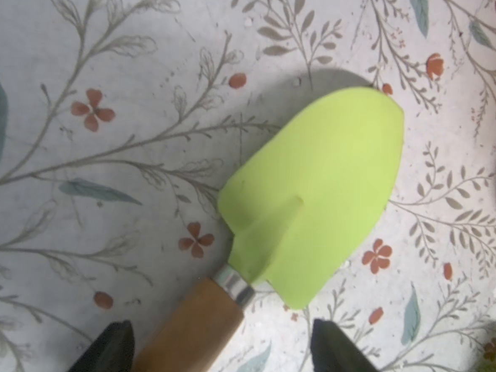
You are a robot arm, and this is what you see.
Tell me the horizontal and vertical moves to align the end effector with the wooden handle at (186, 351). Answer in metres.
Answer:
0.011 to the left / 0.005 down
i need the depth for the wooden handle at (186, 351)
Answer in metres. Leave out the unit.
Answer:
0.095
